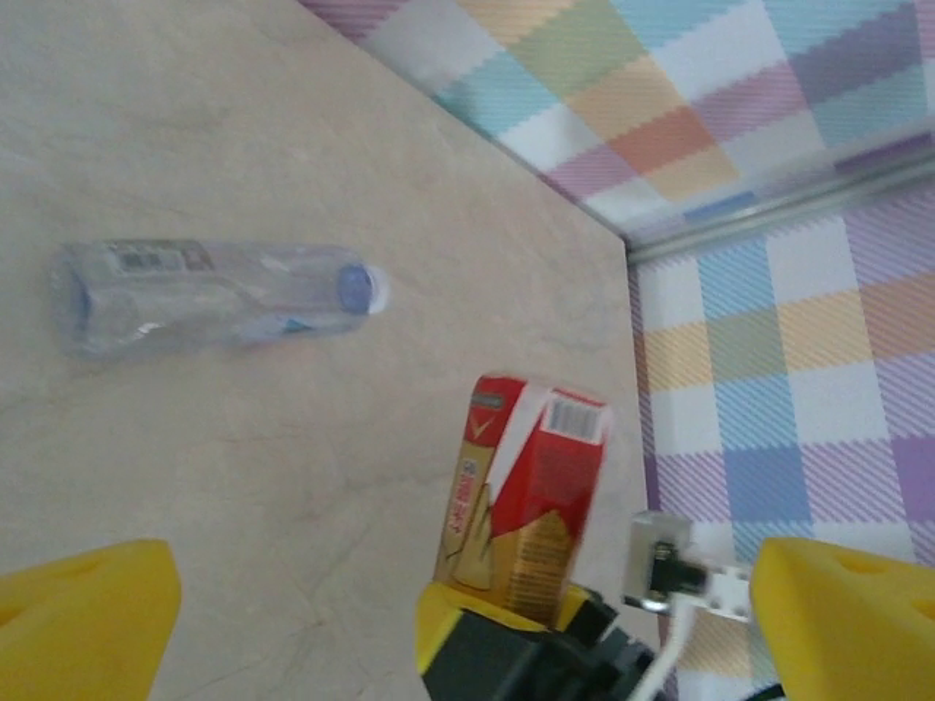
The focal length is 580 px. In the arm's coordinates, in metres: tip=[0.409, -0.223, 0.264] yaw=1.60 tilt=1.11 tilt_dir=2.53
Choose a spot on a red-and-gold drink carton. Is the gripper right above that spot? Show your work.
Red-and-gold drink carton: pixel (526, 497)
Where the gripper would land: (16, 565)
Offset right in the picture ≈ 0.156 m
Offset up in the picture ≈ 0.028 m
Picture right, in the arm's axes = (cos(yaw), sin(yaw)) = (cos(1.60), sin(1.60)) = (-0.029, 1.000)
Picture up, in the arm's axes = (-sin(yaw), cos(yaw)) = (-1.000, -0.029)
Move = offset right · picture right + offset up · picture up = 0.156 · (-0.029, 1.000) + 0.028 · (-1.000, -0.029) = (-0.033, 0.155) m
Target = tip + move = (0.409, -0.223) + (-0.033, 0.155) = (0.376, -0.068) m
Distance to move = √((-0.033)² + 0.155²) = 0.158 m
Lined up (within 0.02 m)? 0.158 ≥ 0.02, so no
